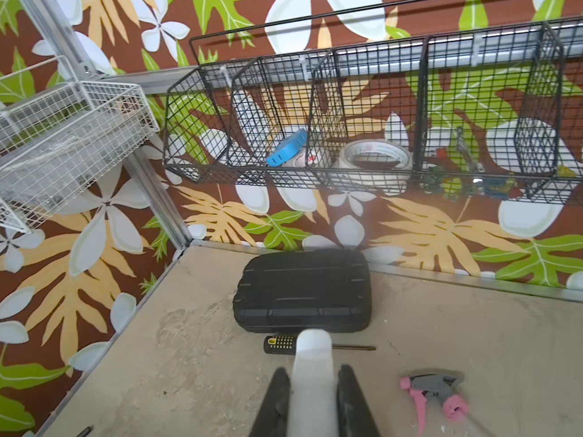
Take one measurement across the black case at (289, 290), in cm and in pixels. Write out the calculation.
Real size ≈ 24.4 cm
Opposite edges: (237, 291), (370, 290)
Size in the image = sqrt((370 - 237)^2 + (291 - 290)^2) = 133 px
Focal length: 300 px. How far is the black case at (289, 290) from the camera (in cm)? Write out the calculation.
Distance = focal length * real size / size in the image = 300 * 24.4 / 133 = 55.0 cm
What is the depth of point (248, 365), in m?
0.528
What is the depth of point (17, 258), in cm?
51.4
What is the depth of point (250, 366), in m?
0.528
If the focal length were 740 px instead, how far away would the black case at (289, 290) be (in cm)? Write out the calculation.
Distance = focal length * real size / size in the image = 740 * 24.4 / 133 = 135.8 cm
